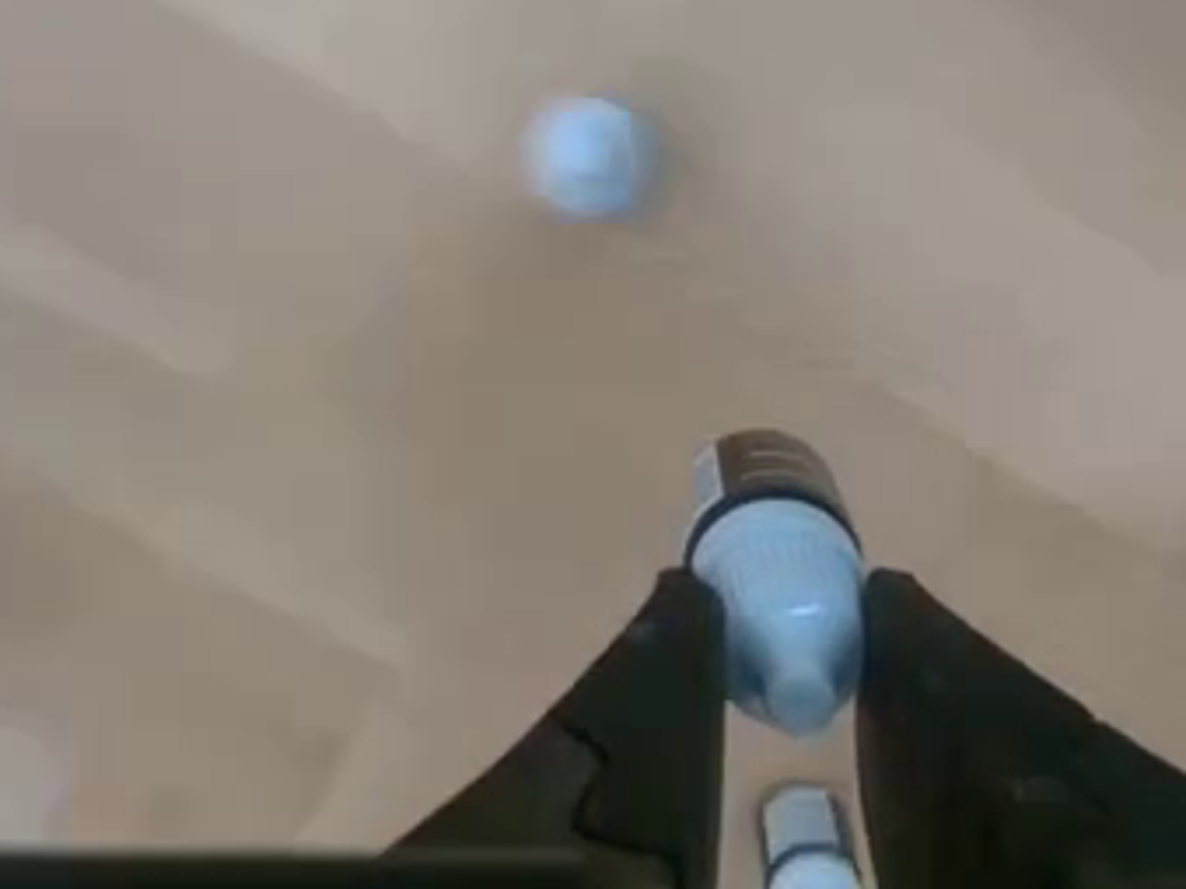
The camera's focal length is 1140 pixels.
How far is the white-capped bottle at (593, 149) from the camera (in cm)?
17.2
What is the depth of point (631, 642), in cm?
8.8
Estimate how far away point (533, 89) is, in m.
0.198
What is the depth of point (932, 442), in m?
0.213
